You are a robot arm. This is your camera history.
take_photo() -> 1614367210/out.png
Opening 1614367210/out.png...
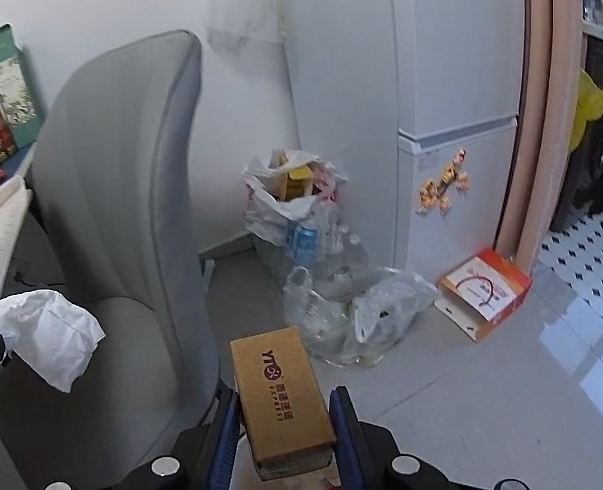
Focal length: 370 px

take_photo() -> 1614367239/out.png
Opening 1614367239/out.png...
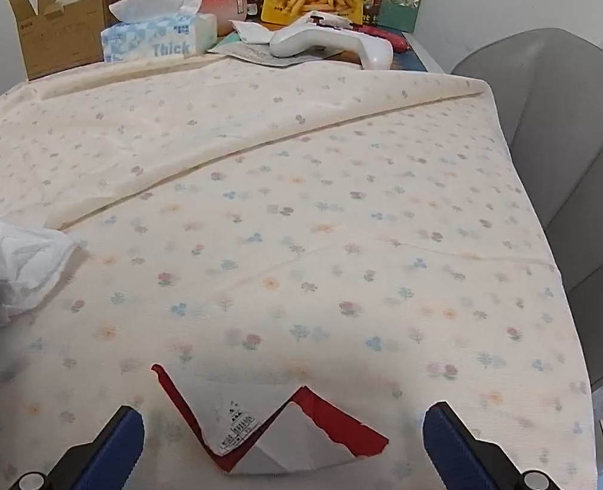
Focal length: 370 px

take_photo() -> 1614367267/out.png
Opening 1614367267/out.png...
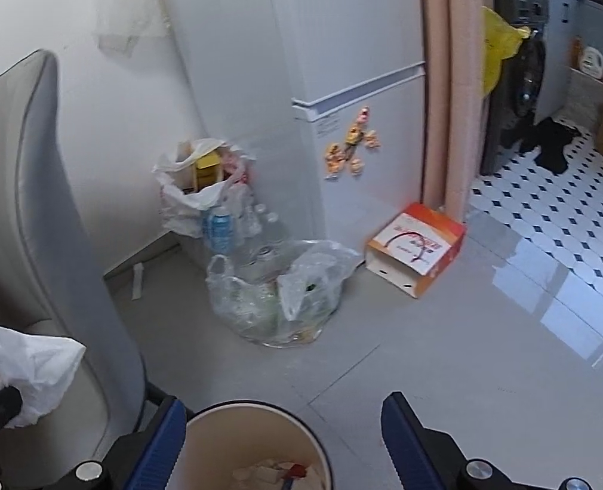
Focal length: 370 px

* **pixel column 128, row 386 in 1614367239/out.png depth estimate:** 13 cm
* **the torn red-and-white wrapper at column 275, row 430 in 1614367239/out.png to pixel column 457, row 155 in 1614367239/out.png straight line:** 27 cm
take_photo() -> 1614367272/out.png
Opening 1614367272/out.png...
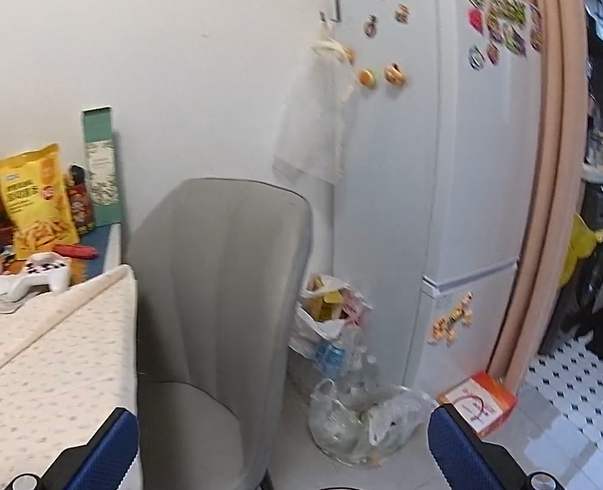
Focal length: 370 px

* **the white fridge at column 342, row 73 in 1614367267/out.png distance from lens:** 74 cm
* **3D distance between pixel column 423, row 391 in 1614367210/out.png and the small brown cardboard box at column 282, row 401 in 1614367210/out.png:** 94 cm
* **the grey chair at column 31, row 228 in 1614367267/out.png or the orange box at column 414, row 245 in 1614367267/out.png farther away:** the orange box
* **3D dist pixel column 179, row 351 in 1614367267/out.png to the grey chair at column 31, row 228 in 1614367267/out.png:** 81 cm
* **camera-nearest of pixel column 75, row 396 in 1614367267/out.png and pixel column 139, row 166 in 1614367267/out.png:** pixel column 75, row 396 in 1614367267/out.png
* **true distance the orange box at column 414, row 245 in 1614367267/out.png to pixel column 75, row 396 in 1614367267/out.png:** 95 cm
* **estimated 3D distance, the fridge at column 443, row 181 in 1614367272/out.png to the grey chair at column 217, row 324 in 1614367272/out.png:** 63 cm
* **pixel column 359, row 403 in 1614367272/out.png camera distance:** 109 cm
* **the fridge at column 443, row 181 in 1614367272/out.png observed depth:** 86 cm
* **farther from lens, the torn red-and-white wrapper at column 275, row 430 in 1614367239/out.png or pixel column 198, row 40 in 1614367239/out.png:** pixel column 198, row 40 in 1614367239/out.png
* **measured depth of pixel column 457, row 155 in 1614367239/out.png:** 29 cm
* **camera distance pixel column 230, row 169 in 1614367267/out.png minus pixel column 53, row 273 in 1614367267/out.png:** 75 cm
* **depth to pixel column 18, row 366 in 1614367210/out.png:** 55 cm
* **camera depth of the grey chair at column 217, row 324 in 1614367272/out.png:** 72 cm
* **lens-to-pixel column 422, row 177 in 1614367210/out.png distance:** 82 cm
